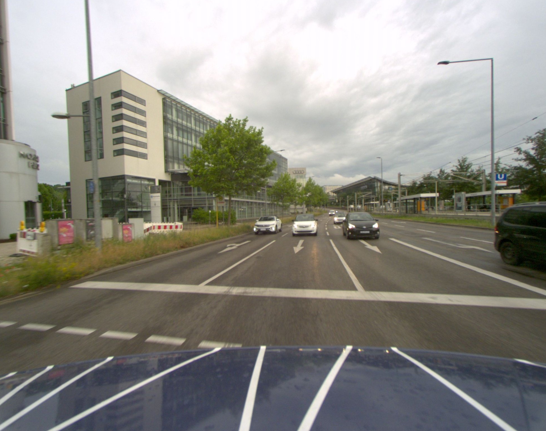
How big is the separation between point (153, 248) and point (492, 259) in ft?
39.5

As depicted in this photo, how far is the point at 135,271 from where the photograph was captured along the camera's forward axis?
26.2 ft

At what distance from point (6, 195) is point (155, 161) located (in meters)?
27.1

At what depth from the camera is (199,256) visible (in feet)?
34.6

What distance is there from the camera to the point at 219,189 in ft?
76.3

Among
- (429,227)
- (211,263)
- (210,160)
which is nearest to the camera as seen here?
(211,263)

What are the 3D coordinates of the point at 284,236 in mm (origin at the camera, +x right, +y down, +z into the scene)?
(770, 1553, 18675)

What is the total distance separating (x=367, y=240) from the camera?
14.2m

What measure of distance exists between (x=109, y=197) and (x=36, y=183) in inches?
895

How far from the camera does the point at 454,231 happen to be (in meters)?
17.7

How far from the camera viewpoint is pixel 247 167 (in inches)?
854

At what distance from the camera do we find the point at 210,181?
1869cm

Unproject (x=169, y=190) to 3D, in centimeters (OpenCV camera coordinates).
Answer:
(-2026, -495, 4890)

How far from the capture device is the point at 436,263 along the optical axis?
8143 mm

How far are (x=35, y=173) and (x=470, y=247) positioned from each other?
27.2m

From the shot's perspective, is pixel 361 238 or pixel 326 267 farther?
pixel 361 238

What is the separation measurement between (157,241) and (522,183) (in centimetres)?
6075

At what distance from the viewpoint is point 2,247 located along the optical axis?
495 inches

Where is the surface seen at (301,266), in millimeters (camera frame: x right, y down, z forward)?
(878, 1636, 8094)

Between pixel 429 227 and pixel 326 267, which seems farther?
pixel 429 227

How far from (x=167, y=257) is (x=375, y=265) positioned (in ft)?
25.0

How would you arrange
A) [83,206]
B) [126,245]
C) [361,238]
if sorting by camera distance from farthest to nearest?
[83,206]
[361,238]
[126,245]

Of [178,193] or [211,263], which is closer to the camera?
[211,263]
